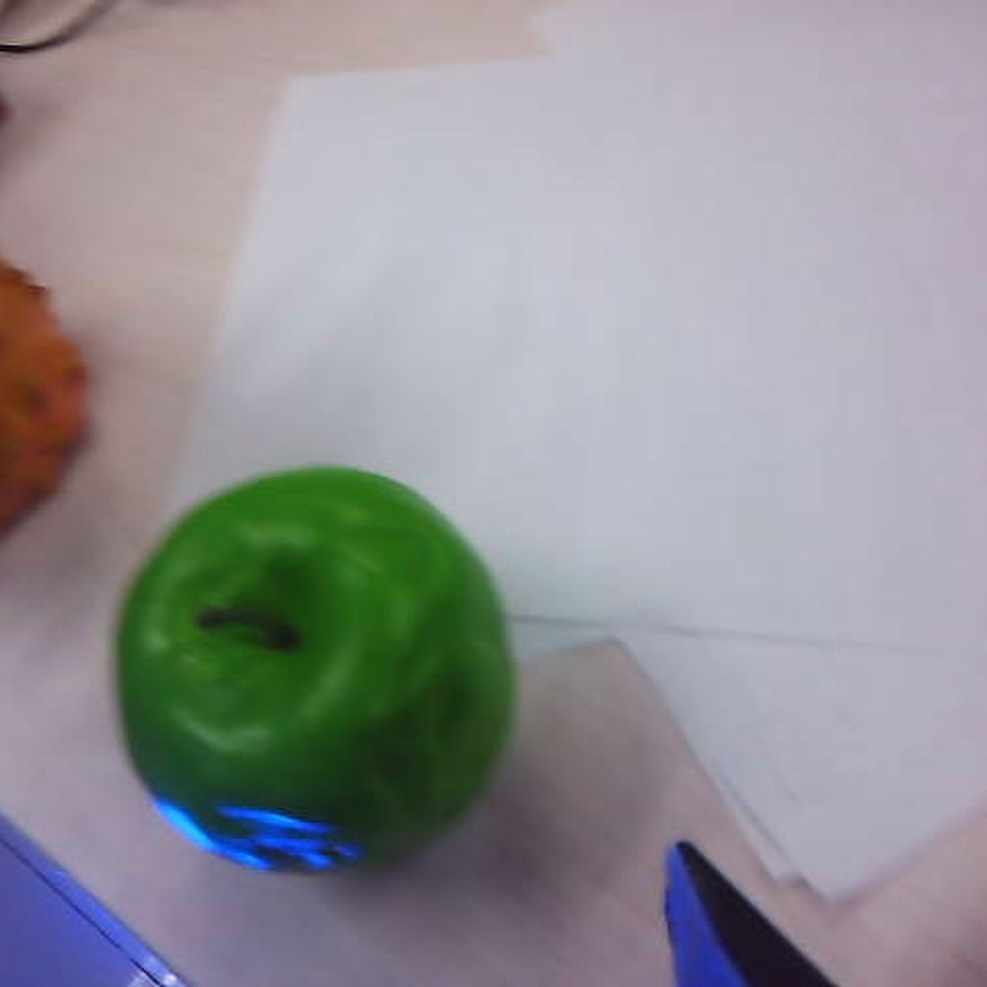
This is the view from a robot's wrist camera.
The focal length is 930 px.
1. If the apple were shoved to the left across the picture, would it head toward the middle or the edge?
The edge.
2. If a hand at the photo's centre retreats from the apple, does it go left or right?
Right.
